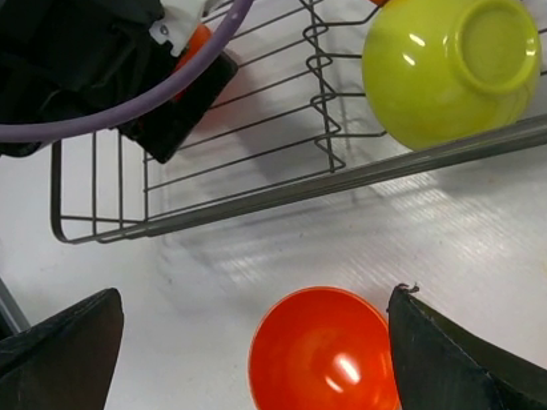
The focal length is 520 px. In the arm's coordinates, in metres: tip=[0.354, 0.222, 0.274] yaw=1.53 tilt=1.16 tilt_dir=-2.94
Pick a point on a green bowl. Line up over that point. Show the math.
Green bowl: pixel (451, 60)
Where the gripper would land: (445, 335)
Error right in the image ≈ 0.038 m
Error up in the image ≈ 0.141 m
Image right, in the arm's axes = (cos(yaw), sin(yaw)) = (cos(1.53), sin(1.53)) = (0.041, 0.999)
Image up, in the arm's axes = (-sin(yaw), cos(yaw)) = (-0.999, 0.041)
Move = error right × image right + error up × image up = 0.038 × (0.041, 0.999) + 0.141 × (-0.999, 0.041) = (-0.139, 0.044) m
New position = tip + move = (0.354, 0.222) + (-0.139, 0.044) = (0.215, 0.266) m
Distance to move = √((-0.139)² + 0.044²) = 0.146 m
Lined up already (within 0.02 m)? 0.146 ≥ 0.02, so no
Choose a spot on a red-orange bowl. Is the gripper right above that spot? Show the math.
Red-orange bowl: pixel (321, 373)
Where the gripper would land: (445, 335)
Error right in the image ≈ -0.088 m
Error up in the image ≈ -0.026 m
Image right, in the arm's axes = (cos(yaw), sin(yaw)) = (cos(1.53), sin(1.53)) = (0.041, 0.999)
Image up, in the arm's axes = (-sin(yaw), cos(yaw)) = (-0.999, 0.041)
Move = error right × image right + error up × image up = -0.088 × (0.041, 0.999) + (-0.026) × (-0.999, 0.041) = (0.022, -0.089) m
New position = tip + move = (0.354, 0.222) + (0.022, -0.089) = (0.376, 0.133) m
Distance to move = √(0.022² + (-0.089)²) = 0.092 m
Lined up (within 0.02 m)? 0.092 ≥ 0.02, so no
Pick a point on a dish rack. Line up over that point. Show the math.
Dish rack: pixel (292, 133)
Where the gripper would land: (445, 335)
Error right in the image ≈ -0.117 m
Error up in the image ≈ 0.175 m
Image right, in the arm's axes = (cos(yaw), sin(yaw)) = (cos(1.53), sin(1.53)) = (0.041, 0.999)
Image up, in the arm's axes = (-sin(yaw), cos(yaw)) = (-0.999, 0.041)
Move = error right × image right + error up × image up = -0.117 × (0.041, 0.999) + 0.175 × (-0.999, 0.041) = (-0.180, -0.110) m
New position = tip + move = (0.354, 0.222) + (-0.180, -0.110) = (0.174, 0.112) m
Distance to move = √((-0.180)² + (-0.110)²) = 0.211 m
Lined up already (within 0.02 m)? 0.211 ≥ 0.02, so no
